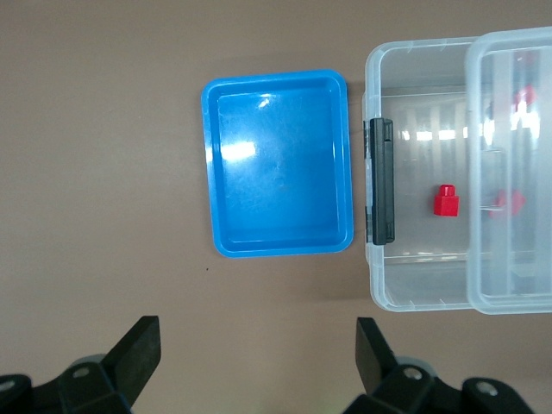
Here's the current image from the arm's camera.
I'd like to know the distance between the surface at 391,90 and the red block near 445,200.
Answer: about 22.4 centimetres
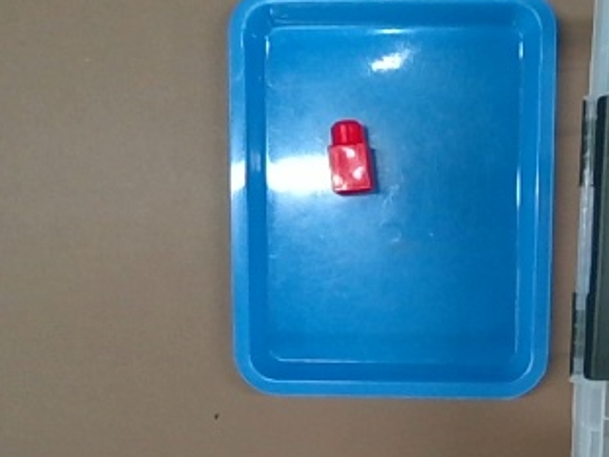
I'd like to know the distance between the blue tray near 247,206 and the surface at 608,240.
Answer: about 30.7 centimetres
